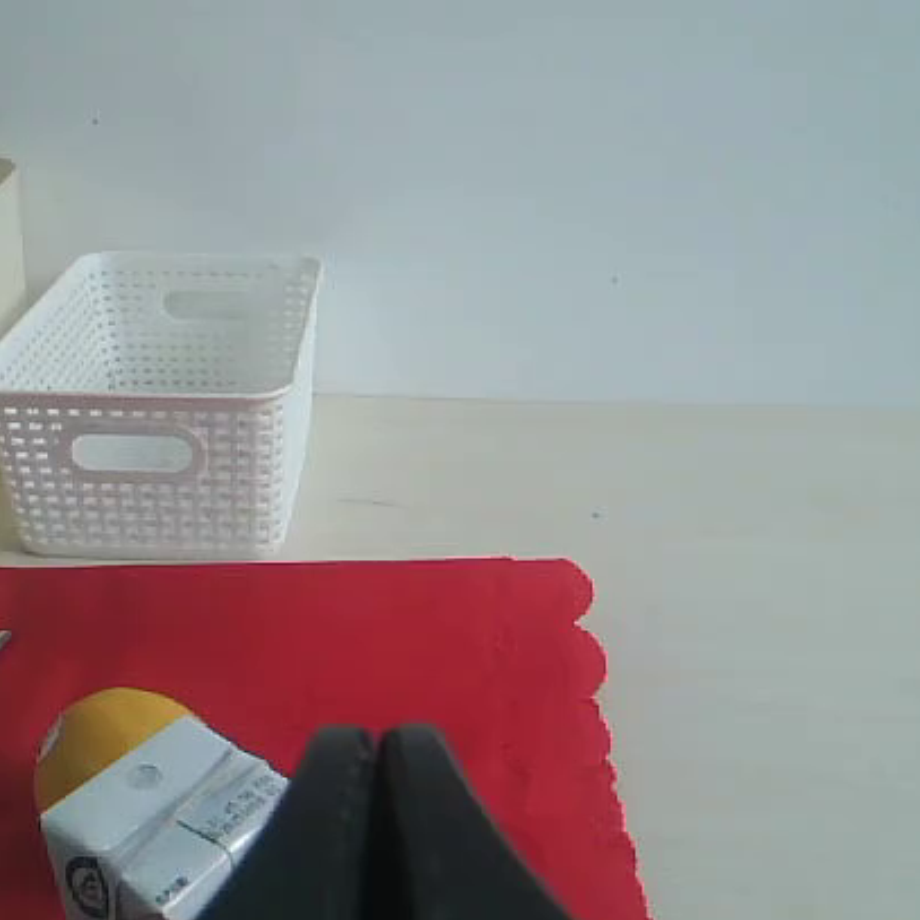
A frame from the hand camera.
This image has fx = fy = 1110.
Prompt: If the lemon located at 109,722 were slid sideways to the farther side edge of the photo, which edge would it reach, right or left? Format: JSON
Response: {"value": "right"}

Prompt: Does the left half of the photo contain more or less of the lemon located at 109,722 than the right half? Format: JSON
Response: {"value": "more"}

